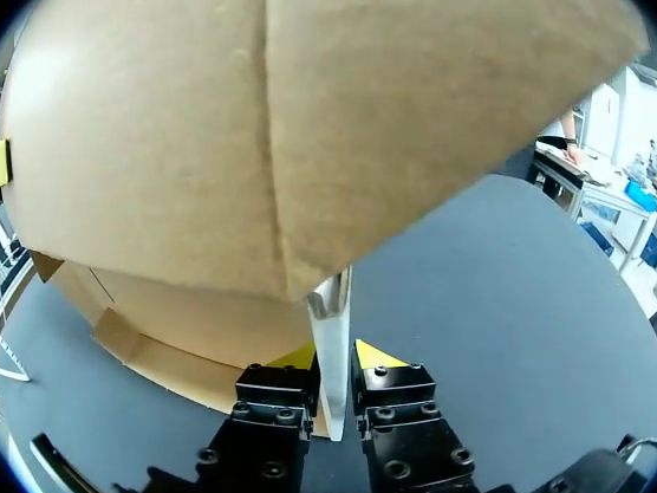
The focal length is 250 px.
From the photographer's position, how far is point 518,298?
18.8 centimetres

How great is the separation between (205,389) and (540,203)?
57.7 centimetres

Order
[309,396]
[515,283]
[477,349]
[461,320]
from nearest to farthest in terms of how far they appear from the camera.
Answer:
[309,396]
[477,349]
[461,320]
[515,283]

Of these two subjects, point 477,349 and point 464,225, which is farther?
point 464,225

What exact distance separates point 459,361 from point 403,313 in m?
0.061

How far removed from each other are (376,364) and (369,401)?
1.7cm

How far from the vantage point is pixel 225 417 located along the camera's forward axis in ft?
0.421

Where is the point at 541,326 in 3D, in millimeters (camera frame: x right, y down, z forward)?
(195, 72, 156)

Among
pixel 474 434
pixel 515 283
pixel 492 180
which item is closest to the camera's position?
pixel 474 434

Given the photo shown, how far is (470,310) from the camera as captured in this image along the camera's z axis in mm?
187

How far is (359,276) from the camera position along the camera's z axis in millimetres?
234

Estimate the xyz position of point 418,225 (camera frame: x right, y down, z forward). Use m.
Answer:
(0.114, -0.028, 0.301)

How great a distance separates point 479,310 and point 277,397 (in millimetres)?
189

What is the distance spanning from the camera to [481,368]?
0.465 ft

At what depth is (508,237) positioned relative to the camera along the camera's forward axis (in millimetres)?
271

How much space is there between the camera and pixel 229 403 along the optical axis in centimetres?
13.5

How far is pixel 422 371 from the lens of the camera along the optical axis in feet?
0.253

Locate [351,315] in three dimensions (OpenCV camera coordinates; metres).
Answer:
(0.018, 0.055, 0.196)

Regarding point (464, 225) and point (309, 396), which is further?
point (464, 225)

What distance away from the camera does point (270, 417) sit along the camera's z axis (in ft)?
0.209

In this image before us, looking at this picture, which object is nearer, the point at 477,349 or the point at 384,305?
the point at 477,349

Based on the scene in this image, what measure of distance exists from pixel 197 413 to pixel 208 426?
0.045ft
